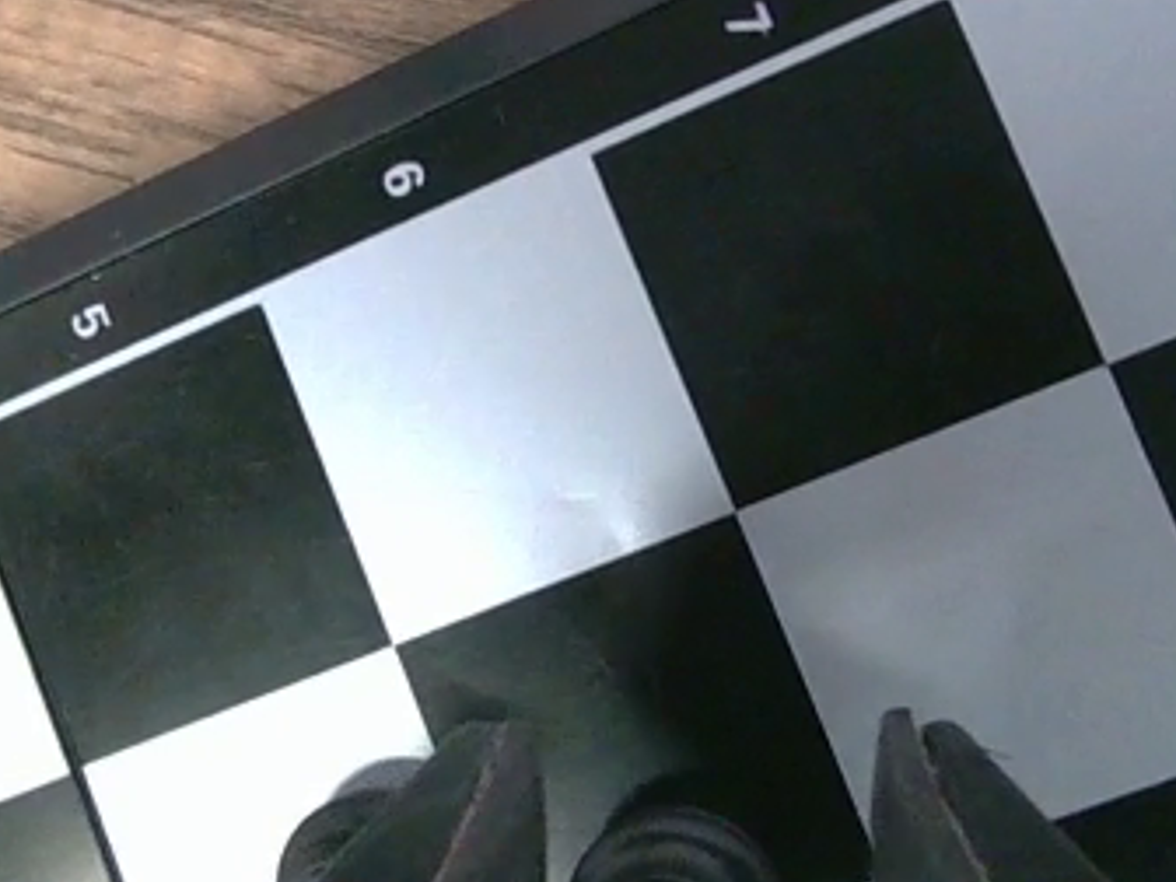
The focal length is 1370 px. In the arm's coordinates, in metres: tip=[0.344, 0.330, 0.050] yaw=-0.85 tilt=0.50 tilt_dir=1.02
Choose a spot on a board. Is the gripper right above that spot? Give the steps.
Board: pixel (1121, 285)
Spot straight below the gripper: (737, 742)
Gap right in the picture ~ 0.030 m
Gap up in the picture ~ 0.037 m
Picture right, in the arm's axes = (cos(yaw), sin(yaw)) = (cos(-0.85), sin(-0.85)) = (0.660, -0.751)
Picture up, in the arm's axes = (-sin(yaw), cos(yaw)) = (0.751, 0.660)
Move = gap right * picture right + gap up * picture up = 0.030 * (0.660, -0.751) + 0.037 * (0.751, 0.660) = (0.048, 0.002) m
Goal = tip + move = (0.344, 0.330) + (0.048, 0.002) = (0.392, 0.332) m
Length of the move = sqrt(0.048**2 + 0.002**2) = 0.048 m
Lined up (within 0.02 m)? 0.048 >= 0.02, so no
